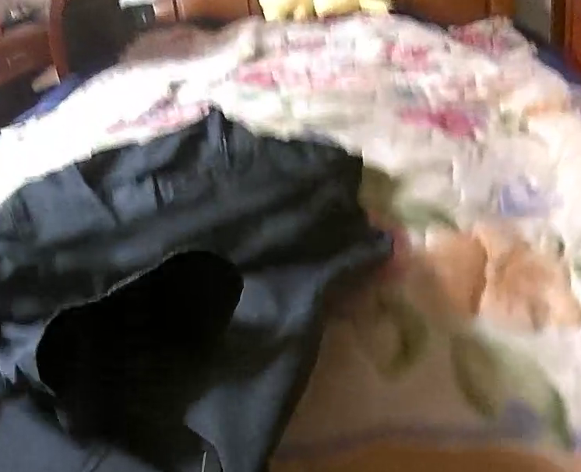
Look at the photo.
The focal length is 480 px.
(1) What's the depth of point column 574, row 203 in this frame?
Solution: ~18.7 inches.
(2) What's the depth of point column 391, row 223 in this frame?
Solution: ~17.8 inches.
(3) What's the depth of point column 96, row 161 in this frame?
Solution: ~22.3 inches.
(4) What's the depth of point column 530, row 3 in this frame?
Solution: ~62.6 inches.
